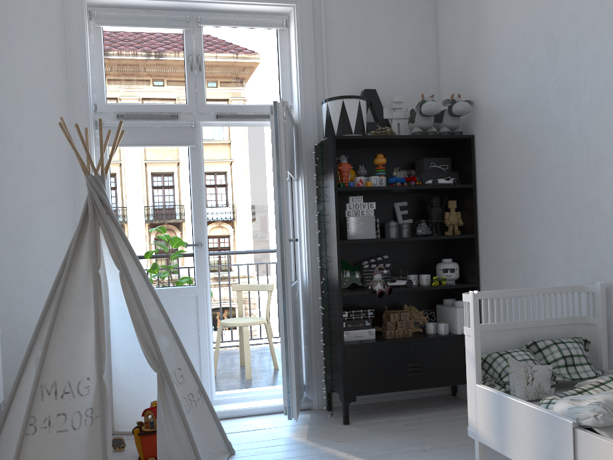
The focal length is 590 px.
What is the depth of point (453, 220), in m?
3.693
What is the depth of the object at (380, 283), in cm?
346.3
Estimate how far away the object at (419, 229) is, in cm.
368.4
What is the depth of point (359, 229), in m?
3.486
